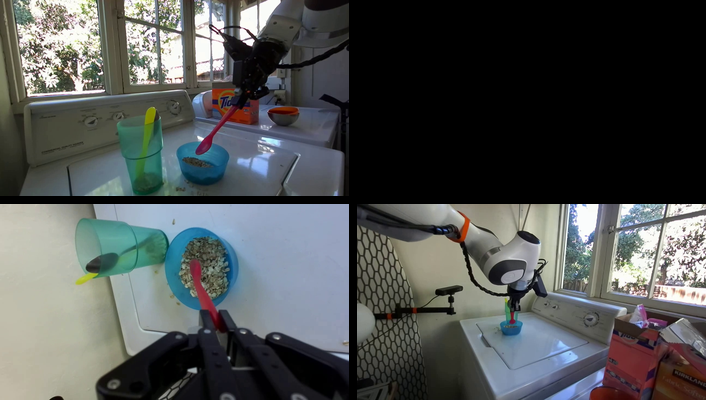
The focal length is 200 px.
Quick one: the blue bowl located at <173, 276> nearer the lens than the spot at pixel <109, 258>?
Answer: No.
is the camera less than 73cm away from the spot at pixel <241, 304>
Answer: Yes.
Which is at less depth: the red spoon located at <204, 296> or the green cup located at <117, 237>?
Answer: The red spoon.
Is the spot at pixel <221, 248> nearer to the camera than the spot at pixel <4, 257>, or the other way round?
Answer: The spot at pixel <221, 248>.
Let me know the depth of the washer located at <285, 275>. Give it in centimetres. Round it.
Answer: 26cm.
